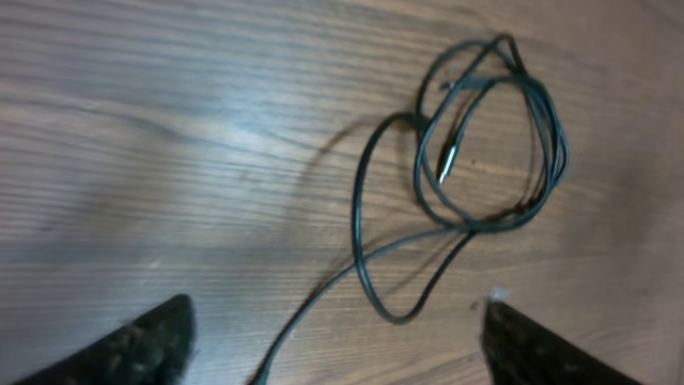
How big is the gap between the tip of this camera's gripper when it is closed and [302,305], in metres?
0.14

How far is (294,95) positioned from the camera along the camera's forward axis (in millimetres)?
216

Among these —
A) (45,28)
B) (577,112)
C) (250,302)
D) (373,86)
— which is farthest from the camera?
(577,112)

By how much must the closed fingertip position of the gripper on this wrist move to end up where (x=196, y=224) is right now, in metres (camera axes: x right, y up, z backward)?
(-0.083, 0.016, -0.103)

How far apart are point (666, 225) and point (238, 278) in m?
0.53

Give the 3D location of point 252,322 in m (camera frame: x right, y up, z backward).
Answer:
(-0.057, -0.081, -0.218)

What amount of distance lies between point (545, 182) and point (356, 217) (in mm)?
200

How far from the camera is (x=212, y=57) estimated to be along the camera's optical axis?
0.635 ft

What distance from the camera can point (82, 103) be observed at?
0.17 meters

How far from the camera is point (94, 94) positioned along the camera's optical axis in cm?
17.2

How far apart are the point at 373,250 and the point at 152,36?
188mm

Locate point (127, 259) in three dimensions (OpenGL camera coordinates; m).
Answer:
(-0.115, -0.035, -0.185)

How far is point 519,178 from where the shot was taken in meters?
0.31

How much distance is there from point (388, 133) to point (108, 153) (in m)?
0.17

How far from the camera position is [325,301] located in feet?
0.78

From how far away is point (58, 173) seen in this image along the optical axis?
16.8cm

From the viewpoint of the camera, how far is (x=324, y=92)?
225mm

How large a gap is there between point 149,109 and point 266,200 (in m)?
0.08

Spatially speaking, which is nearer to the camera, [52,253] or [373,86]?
[52,253]

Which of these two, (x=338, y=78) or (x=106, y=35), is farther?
(x=338, y=78)

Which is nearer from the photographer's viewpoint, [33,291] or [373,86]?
[33,291]

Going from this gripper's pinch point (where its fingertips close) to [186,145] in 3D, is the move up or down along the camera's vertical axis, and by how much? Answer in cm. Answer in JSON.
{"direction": "up", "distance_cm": 6.0}

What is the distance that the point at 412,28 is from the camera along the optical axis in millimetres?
249

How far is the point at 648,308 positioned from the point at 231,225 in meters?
0.53

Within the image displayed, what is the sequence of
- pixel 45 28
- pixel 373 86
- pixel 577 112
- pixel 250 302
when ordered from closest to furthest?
pixel 45 28, pixel 250 302, pixel 373 86, pixel 577 112

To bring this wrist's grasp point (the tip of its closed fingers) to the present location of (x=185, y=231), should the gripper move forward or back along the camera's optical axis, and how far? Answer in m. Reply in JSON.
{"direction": "forward", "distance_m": 0.101}

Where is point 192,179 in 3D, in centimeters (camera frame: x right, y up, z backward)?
(-8.5, 0.8, -19.5)
